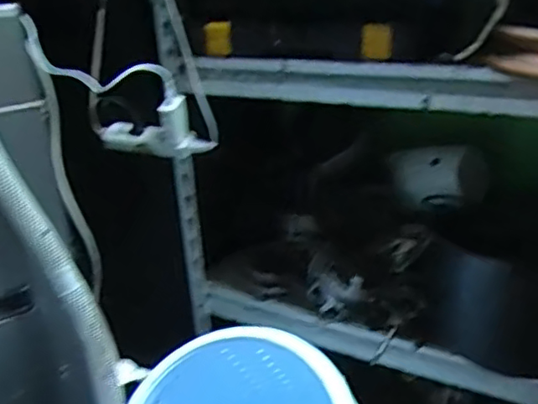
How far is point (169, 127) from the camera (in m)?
0.925
